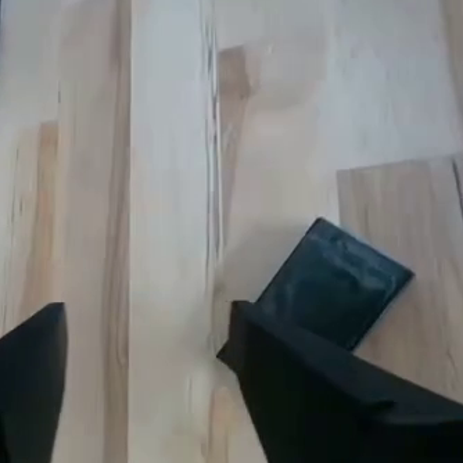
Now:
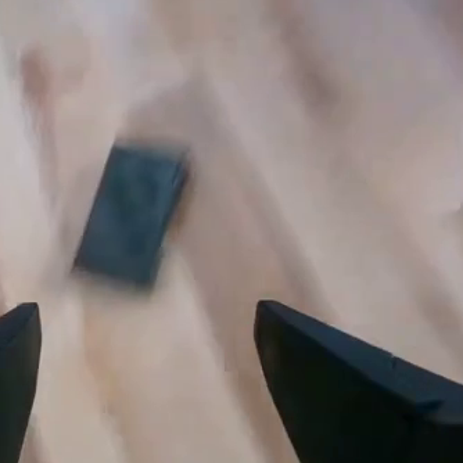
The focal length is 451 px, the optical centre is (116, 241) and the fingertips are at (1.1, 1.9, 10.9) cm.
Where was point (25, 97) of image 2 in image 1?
[216, 102]
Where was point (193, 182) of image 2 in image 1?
[403, 300]
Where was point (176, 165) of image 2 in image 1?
[395, 280]
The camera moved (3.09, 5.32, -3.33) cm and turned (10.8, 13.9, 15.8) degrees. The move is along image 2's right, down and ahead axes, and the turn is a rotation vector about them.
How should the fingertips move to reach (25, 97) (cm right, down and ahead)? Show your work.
Match in image 1: (216, 102)
Lens distortion: small
Corrected for the turn = (216, 102) rotated by (-10.8, -13.9, -15.8) degrees = (76, 186)
Disparity in y = 186 - 97 = 89 px
Pixels from centre = 186 - 241 = -55 px
Depth = (focal length * move down - pixels from centre * move ahead) / disparity = (451 * 5.32 - (-55) * (-3.33)) / 89 = (2399.32 - 183.15) / 89 = 2216.17 / 89 = 24.9 cm
Right of the camera = (x - centre x) * depth / focal length = (25 - 116) * 24.9 / 451 = -5.0 cm
Down from the camera = (y - centre y) * depth / focal length = (97 - 241) * 24.9 / 451 = -8.0 cm
From the fingertips = (right, down, depth) - fingertips = (-5.0, -8.0, 24.9) - (1.1, 1.9, 10.9) = (-6.1, -9.9, 14.0) cm
Between the fingers? no
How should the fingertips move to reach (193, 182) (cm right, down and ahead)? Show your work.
Match in image 1: (403, 300)
Lens distortion: small
Corrected for the turn = (403, 300) rotated by (-10.8, -13.9, -15.8) degrees = (289, 316)
Disparity in y = 316 - 182 = 134 px
Pixels from centre = 316 - 241 = 75 px
Depth = (focal length * move down - pixels from centre * move ahead) / disparity = (451 * 5.32 - 75 * (-3.33)) / 134 = (2399.32 - (-249.75)) / 134 = 2649.07 / 134 = 19.8 cm
Right of the camera = (x - centre x) * depth / focal length = (193 - 116) * 19.8 / 451 = 3.4 cm
Down from the camera = (y - centre y) * depth / focal length = (182 - 241) * 19.8 / 451 = -2.6 cm
From the fingertips = (right, down, depth) - fingertips = (3.4, -2.6, 19.8) - (1.1, 1.9, 10.9) = (2.3, -4.5, 8.9) cm
Between the fingers? no
